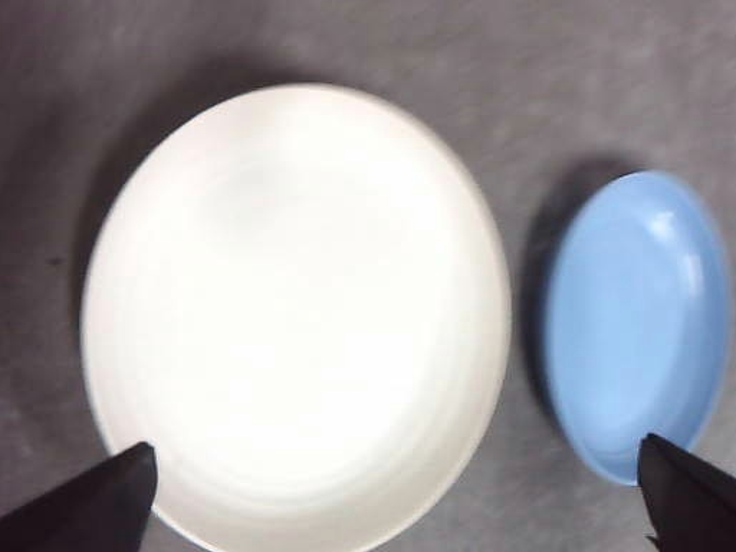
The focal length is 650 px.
how far from the white plate @ column 296, row 321 are the gripper tips right now Answer: around 179 millimetres
Which way to the blue plate @ column 637, row 321 from the tool tip, left or right? Answer: right
Forward distance along the gripper's pointing direction, fingertips to the blue plate @ column 637, row 321? Answer: around 304 millimetres
